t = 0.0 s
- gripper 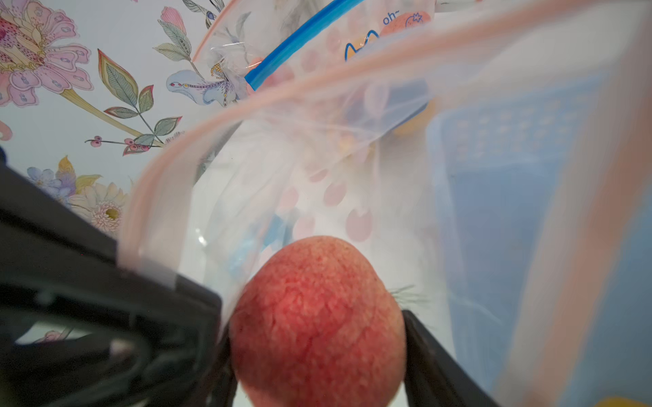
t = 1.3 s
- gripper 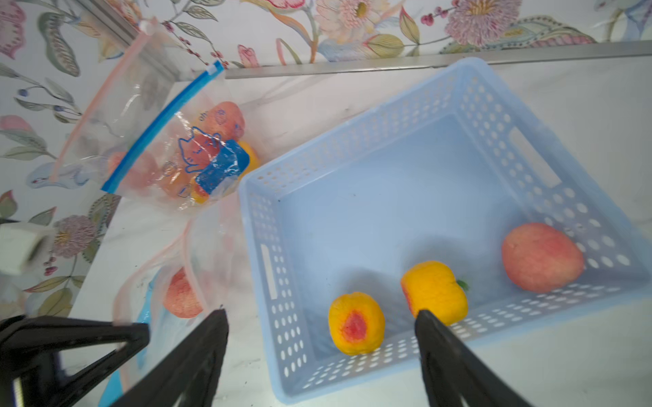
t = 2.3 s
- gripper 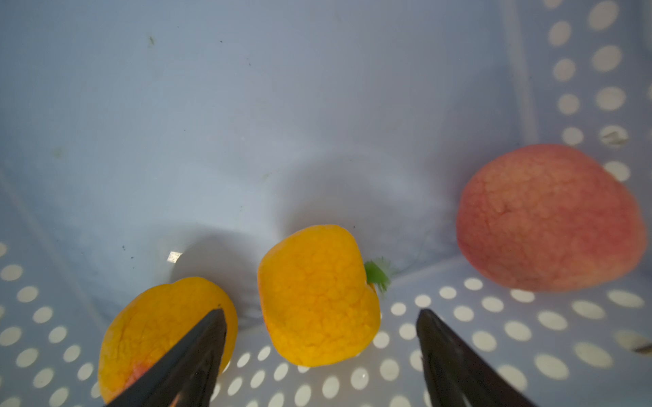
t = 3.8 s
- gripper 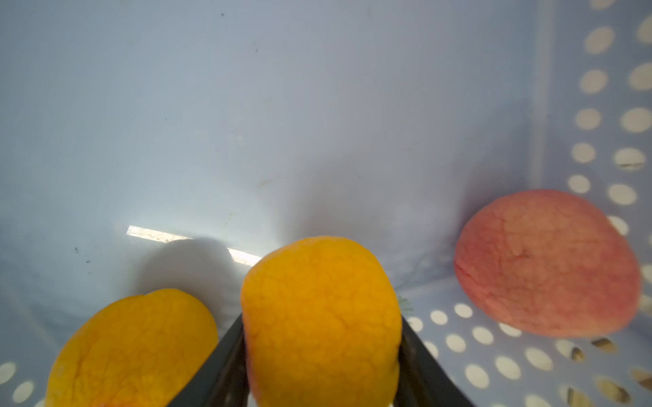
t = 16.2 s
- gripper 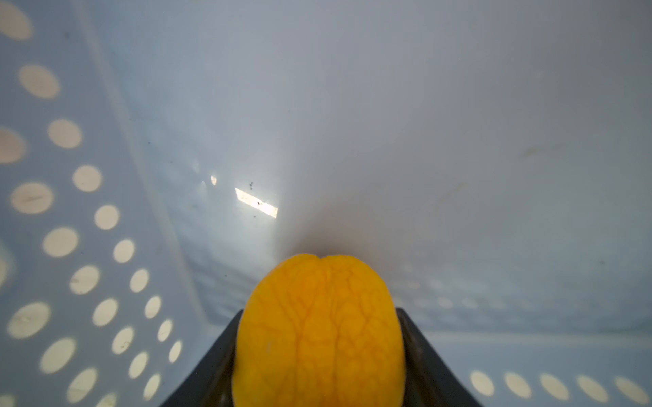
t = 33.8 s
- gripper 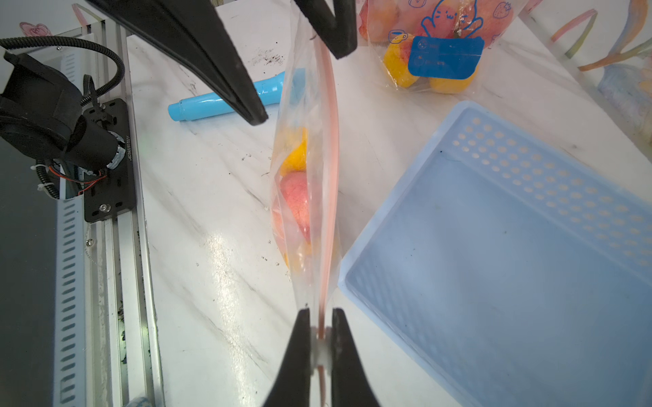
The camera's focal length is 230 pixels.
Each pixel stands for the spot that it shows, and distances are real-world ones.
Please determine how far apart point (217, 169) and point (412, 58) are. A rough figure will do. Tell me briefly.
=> ~0.32 m
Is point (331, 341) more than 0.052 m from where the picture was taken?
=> yes
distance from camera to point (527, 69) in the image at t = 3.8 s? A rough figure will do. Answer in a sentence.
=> It's 0.11 m away.
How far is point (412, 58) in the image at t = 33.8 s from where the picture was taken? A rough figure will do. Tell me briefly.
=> Estimated at 0.31 m.
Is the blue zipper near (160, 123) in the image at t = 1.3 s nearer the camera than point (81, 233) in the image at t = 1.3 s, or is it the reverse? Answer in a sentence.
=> The blue zipper near (160, 123) in the image at t = 1.3 s is the nearer one.
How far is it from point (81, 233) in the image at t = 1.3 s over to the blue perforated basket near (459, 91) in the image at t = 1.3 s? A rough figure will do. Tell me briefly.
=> ~0.81 m
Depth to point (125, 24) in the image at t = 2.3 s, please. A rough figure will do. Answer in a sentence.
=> That's 0.11 m.
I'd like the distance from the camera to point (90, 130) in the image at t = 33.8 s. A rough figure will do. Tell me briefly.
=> Maybe 0.30 m.
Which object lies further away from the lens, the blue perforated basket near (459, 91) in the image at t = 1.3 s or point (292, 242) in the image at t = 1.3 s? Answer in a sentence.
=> Point (292, 242) in the image at t = 1.3 s is deeper.
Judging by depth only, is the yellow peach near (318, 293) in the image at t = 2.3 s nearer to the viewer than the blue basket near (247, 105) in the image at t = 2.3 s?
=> yes
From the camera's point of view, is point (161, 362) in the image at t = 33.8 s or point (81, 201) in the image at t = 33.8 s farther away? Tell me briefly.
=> point (81, 201) in the image at t = 33.8 s
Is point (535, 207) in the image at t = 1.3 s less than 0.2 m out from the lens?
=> no
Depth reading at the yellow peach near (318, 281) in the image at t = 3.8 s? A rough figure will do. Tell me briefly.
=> About 0.08 m.
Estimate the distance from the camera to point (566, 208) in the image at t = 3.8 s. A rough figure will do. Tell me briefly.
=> Roughly 0.09 m from the viewpoint.
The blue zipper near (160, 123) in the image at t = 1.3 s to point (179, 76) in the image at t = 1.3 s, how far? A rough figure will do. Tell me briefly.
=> About 0.41 m.
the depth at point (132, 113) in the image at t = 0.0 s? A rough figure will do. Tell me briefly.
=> 0.41 m from the camera.
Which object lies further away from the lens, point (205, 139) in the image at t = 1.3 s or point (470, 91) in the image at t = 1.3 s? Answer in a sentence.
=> Point (205, 139) in the image at t = 1.3 s is farther.
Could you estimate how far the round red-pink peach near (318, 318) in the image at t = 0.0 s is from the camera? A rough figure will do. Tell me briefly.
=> Somewhere near 0.07 m.
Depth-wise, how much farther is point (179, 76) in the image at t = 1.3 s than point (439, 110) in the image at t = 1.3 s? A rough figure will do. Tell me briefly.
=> About 0.30 m further away.
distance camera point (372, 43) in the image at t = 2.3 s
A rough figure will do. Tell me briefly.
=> Somewhere near 0.11 m.
